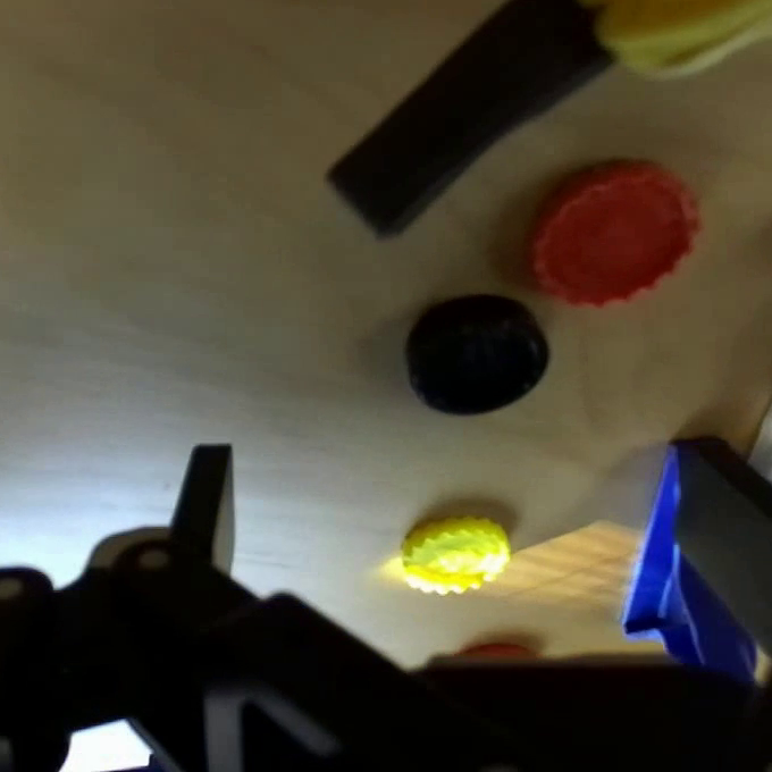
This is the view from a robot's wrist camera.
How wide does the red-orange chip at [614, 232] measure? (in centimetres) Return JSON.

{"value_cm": 3.3}

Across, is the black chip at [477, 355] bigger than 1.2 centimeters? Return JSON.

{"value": true}

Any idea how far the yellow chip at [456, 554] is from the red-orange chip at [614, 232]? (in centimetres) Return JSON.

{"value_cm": 11.4}

